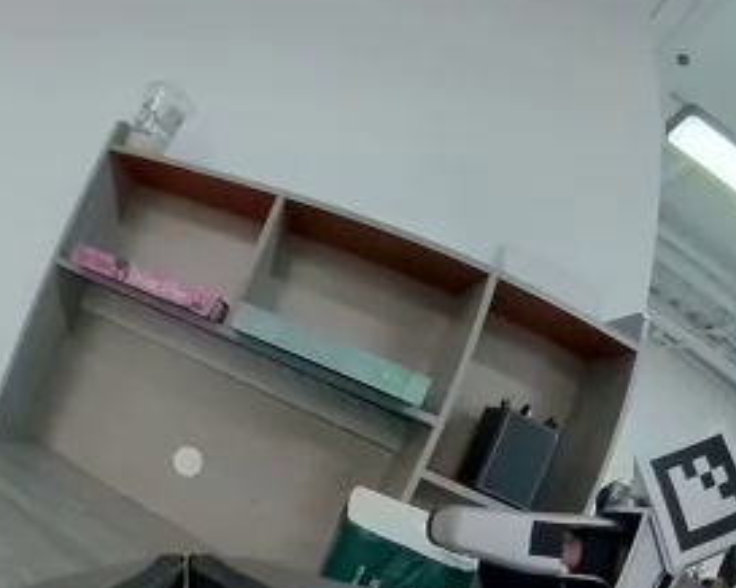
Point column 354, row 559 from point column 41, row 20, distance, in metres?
1.359 m

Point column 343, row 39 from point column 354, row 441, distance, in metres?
0.783 m

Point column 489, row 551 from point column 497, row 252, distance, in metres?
0.601 m

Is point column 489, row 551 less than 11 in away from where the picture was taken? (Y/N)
Y

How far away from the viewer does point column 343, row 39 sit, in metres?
0.833 m

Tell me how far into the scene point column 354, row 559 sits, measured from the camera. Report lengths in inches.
9.1 in

